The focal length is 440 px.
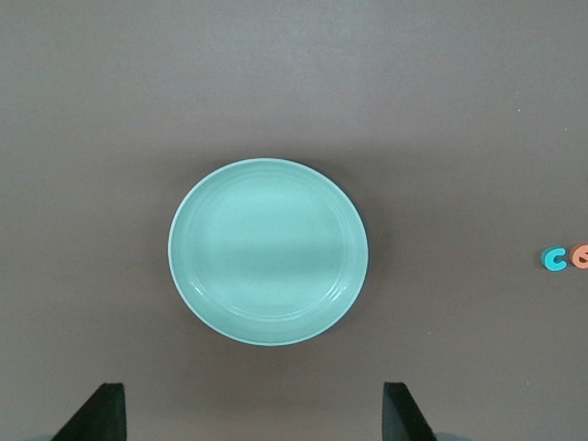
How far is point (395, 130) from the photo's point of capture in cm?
42.2

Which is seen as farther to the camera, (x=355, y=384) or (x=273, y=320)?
(x=355, y=384)

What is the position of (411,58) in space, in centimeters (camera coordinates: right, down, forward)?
(10.8, -14.9, 40.4)

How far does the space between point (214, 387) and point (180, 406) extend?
0.05 m

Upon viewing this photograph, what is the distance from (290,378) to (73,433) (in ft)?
1.34

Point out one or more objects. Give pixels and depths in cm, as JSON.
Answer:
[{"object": "green plate", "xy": [269, 250], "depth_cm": 45.2}]

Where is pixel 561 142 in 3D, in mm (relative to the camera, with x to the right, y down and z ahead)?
(256, -74, 422)

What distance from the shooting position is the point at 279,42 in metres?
0.40

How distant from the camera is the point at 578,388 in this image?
49.6cm

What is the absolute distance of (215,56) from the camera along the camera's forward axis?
0.41 metres

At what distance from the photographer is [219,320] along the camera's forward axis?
0.46 metres

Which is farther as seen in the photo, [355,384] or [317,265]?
[355,384]

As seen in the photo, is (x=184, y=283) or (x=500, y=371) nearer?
(x=184, y=283)

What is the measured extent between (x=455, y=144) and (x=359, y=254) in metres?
0.14

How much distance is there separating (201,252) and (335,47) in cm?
23.8

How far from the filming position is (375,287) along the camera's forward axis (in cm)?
46.5

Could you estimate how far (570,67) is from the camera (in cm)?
40.4

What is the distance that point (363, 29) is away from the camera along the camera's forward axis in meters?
0.40
